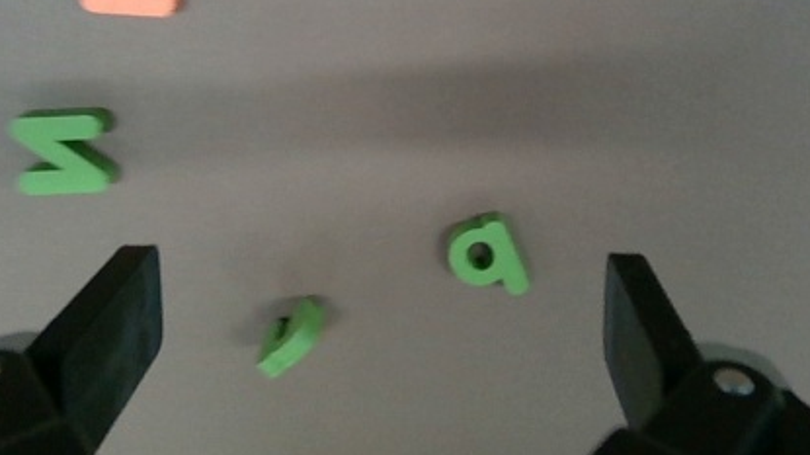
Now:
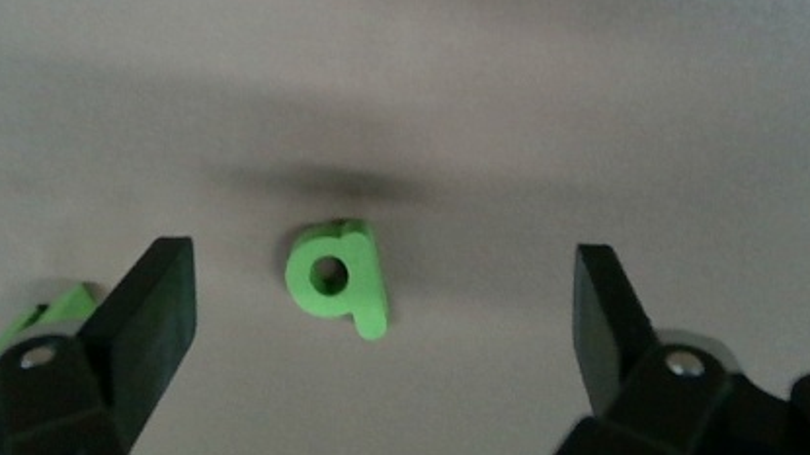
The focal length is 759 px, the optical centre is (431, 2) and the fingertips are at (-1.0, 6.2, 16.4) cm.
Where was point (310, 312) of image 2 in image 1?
[472, 284]
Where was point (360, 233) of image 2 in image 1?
[495, 221]
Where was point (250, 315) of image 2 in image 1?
[428, 295]
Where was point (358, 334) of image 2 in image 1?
[509, 293]
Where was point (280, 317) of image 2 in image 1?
[450, 292]
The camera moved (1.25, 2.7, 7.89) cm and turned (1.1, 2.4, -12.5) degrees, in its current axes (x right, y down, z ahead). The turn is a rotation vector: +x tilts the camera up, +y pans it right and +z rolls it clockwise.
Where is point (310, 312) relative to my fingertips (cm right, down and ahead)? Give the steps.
Match in image 1: (472, 284)
Lens distortion: small
With the camera's turn undone = (472, 284) rotated by (-1.1, -2.4, 12.5) degrees = (377, 299)
Disparity in x = 377 - 310 = 67 px
Pixels from centre = 377 - 431 = -54 px
Depth = (focal length · move right - pixels from centre · move ahead) / disparity = (759 · 1.25 - (-54) · 7.89) / 67 = (948.75 - (-426.06)) / 67 = 1374.81 / 67 = 20.5 cm
Right of the camera = (x - centre x) · depth / focal length = (310 - 431) · 20.5 / 759 = -3.3 cm
Down from the camera = (y - centre y) · depth / focal length = (312 - 2) · 20.5 / 759 = 8.4 cm
From the fingertips = (right, down, depth) - fingertips = (-3.3, 8.4, 20.5) - (-1.0, 6.2, 16.4) = (-2.3, 2.2, 4.1) cm
Between the fingers? no
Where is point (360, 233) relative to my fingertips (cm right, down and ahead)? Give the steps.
Match in image 1: (495, 221)
Lens distortion: small
With the camera's turn undone = (495, 221) rotated by (-1.1, -2.4, 12.5) degrees = (413, 242)
Disparity in x = 413 - 360 = 53 px
Pixels from centre = 413 - 431 = -18 px
Depth = (focal length · move right - pixels from centre · move ahead) / disparity = (759 · 1.25 - (-18) · 7.89) / 53 = (948.75 - (-142.02)) / 53 = 1090.77 / 53 = 20.6 cm
Right of the camera = (x - centre x) · depth / focal length = (360 - 431) · 20.6 / 759 = -1.9 cm
Down from the camera = (y - centre y) · depth / focal length = (233 - 2) · 20.6 / 759 = 6.3 cm
From the fingertips = (right, down, depth) - fingertips = (-1.9, 6.3, 20.6) - (-1.0, 6.2, 16.4) = (-0.9, 0.1, 4.2) cm
Between the fingers? no
